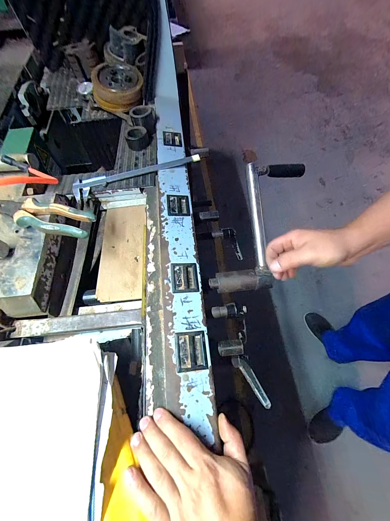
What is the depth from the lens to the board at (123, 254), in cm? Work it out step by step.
Edge pixels: (123, 207), (118, 302)
Actual size across the line of sight ≈ 20.3 cm
Size in pixels = √((123 − 118)² + (302 − 207)²) = 95 px
Focal length ≈ 210 px
Depth = focal length × actual size ÷ size in pixels = 210 × 20.3 ÷ 95 = 44.9 cm
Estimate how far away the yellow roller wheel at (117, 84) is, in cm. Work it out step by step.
Edge pixels: (92, 84), (143, 84)
Actual size across the line of sight ≈ 14.9 cm
Size in pixels = 143 − 92 = 51 px
Depth = focal length × actual size ÷ size in pixels = 210 × 14.9 ÷ 51 = 61.4 cm
